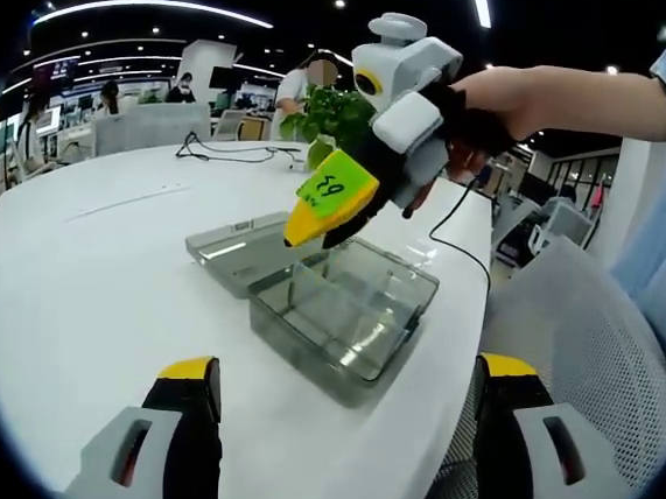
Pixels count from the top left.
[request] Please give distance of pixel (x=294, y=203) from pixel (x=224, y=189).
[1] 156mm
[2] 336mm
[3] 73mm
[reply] [1] 156mm
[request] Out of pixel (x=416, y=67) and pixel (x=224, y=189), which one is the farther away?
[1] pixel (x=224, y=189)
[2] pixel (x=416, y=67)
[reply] [1] pixel (x=224, y=189)
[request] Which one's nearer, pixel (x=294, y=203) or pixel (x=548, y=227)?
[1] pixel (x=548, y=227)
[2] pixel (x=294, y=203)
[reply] [2] pixel (x=294, y=203)
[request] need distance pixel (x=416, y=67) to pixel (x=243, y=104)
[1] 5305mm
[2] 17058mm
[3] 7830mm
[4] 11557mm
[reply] [1] 5305mm
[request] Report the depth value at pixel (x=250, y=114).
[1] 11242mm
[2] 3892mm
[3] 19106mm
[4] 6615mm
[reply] [2] 3892mm
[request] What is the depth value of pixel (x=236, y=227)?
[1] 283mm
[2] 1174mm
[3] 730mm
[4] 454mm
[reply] [1] 283mm
